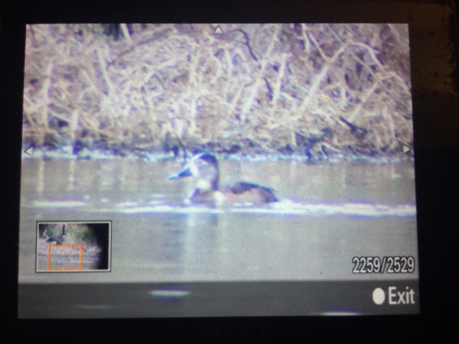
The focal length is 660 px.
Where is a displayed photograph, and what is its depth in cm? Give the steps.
Pixel: (220, 155)
Opposite edges: (24, 149), (412, 158)
Span in pixels = √((412 - 24)² + (158 - 149)²) = 388 px
Real span ≈ 6.1 cm
Depth = focal length × real span / span in pixels = 660 × 6.1 / 388 = 10.4 cm
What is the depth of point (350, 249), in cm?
10.2
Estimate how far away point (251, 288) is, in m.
0.10
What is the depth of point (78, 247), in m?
0.10
